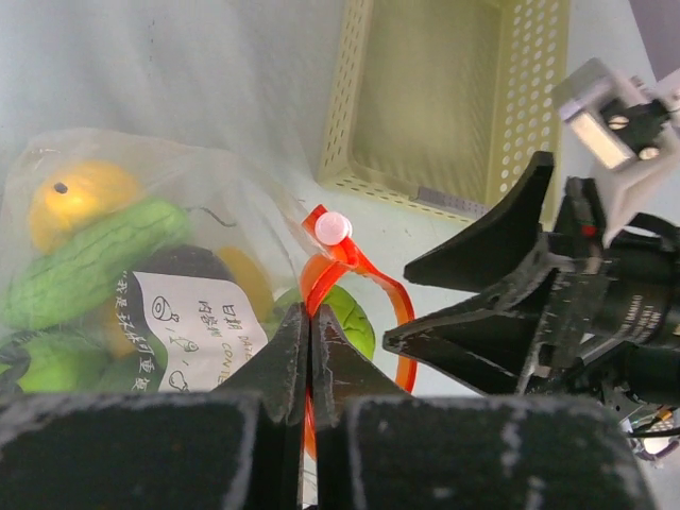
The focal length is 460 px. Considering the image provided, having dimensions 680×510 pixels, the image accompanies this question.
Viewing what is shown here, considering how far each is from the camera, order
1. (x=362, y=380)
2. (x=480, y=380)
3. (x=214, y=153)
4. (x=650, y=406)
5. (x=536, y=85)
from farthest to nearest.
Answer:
(x=650, y=406)
(x=536, y=85)
(x=214, y=153)
(x=480, y=380)
(x=362, y=380)

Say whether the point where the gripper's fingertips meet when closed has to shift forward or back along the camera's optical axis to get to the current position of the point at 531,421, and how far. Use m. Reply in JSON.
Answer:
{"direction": "back", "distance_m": 0.115}

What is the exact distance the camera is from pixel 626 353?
0.525 meters

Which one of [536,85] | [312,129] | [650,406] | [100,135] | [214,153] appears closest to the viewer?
[100,135]

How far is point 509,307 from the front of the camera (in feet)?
0.718

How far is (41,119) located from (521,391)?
0.368m

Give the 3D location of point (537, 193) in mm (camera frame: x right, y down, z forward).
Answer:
(115, -36, 274)

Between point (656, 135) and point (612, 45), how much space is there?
1.707ft

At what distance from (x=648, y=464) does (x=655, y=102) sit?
51.1 cm

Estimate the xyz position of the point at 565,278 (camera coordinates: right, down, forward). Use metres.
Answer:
(0.097, 0.010, 0.200)

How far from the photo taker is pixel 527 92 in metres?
0.467

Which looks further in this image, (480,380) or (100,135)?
(100,135)

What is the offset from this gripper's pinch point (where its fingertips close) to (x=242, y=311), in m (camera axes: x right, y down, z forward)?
(-0.045, 0.012, 0.100)

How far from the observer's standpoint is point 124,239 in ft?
0.863

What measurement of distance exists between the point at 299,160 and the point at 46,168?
197 millimetres

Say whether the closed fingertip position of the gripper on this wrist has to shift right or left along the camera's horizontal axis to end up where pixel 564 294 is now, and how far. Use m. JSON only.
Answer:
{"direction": "right", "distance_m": 0.107}

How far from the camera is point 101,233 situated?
0.260 metres

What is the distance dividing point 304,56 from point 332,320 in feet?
1.179

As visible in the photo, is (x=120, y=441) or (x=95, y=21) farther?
(x=95, y=21)

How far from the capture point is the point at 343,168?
0.345 meters

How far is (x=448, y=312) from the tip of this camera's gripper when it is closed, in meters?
0.122

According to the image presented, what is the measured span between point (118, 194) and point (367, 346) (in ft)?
0.594

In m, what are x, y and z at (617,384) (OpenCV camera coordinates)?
(0.305, 0.142, 0.515)

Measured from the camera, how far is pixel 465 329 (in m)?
0.248

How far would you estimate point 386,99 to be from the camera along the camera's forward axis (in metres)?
0.450

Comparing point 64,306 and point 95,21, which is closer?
point 64,306

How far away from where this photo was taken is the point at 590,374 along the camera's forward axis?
50.7cm
